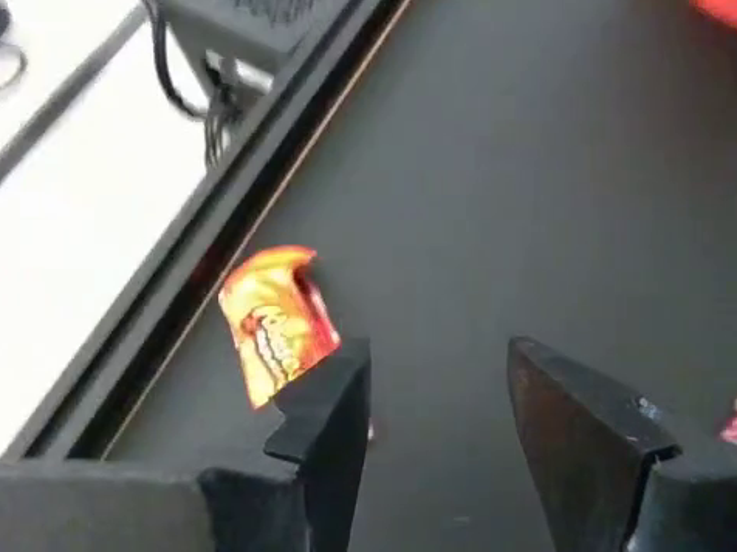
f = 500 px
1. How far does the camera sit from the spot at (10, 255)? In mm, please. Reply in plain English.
The camera is 1175 millimetres from the spot at (10, 255).
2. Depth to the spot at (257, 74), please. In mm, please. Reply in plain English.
Depth: 657 millimetres.
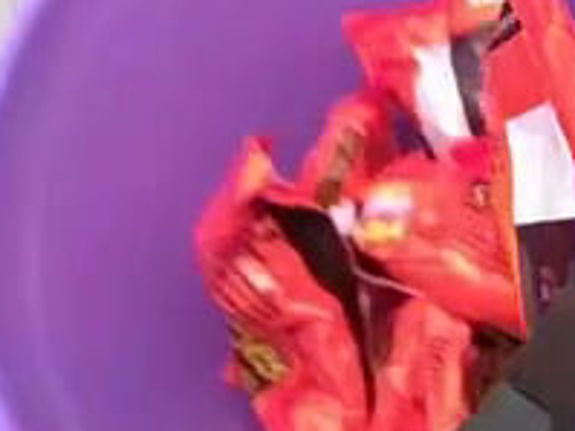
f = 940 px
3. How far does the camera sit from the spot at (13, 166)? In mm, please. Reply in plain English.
The camera is 168 millimetres from the spot at (13, 166).
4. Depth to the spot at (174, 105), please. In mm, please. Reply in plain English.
Depth: 196 millimetres.
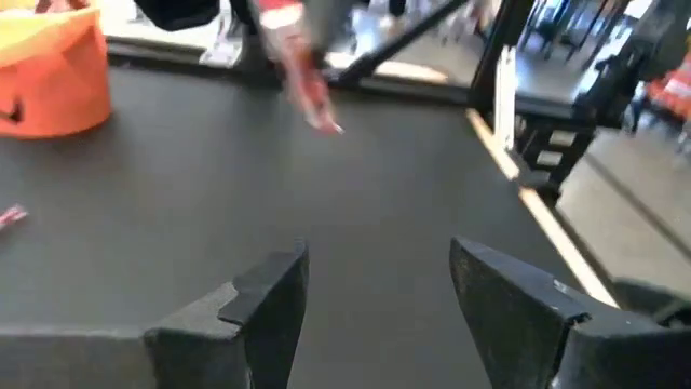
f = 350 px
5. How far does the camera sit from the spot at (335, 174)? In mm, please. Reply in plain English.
The camera is 379 millimetres from the spot at (335, 174).
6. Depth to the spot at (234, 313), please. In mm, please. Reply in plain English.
Depth: 62 millimetres.
